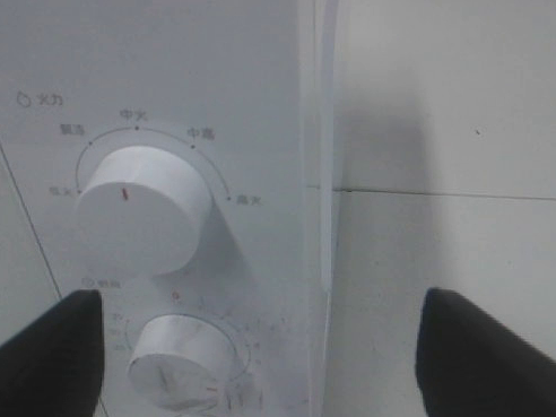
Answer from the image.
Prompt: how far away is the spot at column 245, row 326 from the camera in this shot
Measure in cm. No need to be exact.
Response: 21 cm or so.

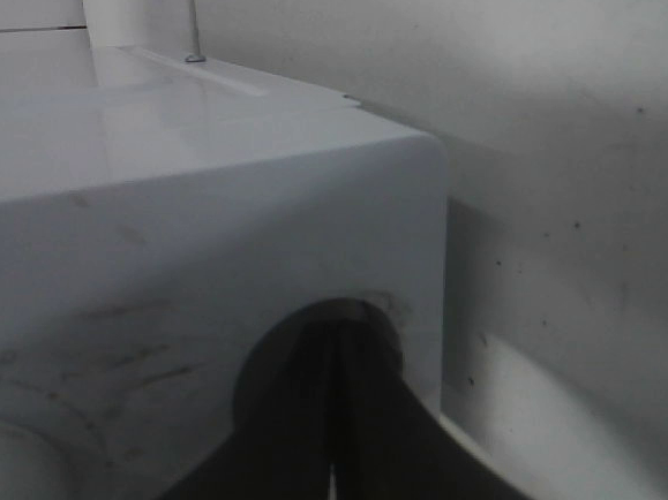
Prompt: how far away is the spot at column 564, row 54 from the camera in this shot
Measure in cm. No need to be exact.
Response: 10 cm or so.

